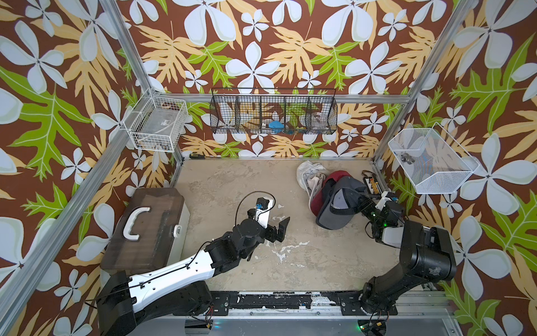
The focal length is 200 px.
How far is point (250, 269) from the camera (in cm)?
84.2
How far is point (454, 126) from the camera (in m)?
0.732
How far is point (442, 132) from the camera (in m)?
0.785
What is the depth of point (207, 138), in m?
1.163
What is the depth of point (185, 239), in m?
0.914
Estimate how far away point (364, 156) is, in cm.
127.4
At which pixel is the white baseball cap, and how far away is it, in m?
(309, 174), 1.137 m
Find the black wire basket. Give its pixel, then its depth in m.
(250, 110), 0.989 m
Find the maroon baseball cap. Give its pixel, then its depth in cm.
(318, 198), 94.2 cm
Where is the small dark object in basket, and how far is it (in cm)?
(405, 157), 86.5 cm
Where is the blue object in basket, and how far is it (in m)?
(275, 125), 0.967 m
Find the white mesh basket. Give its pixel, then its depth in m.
(433, 161), 0.833 m
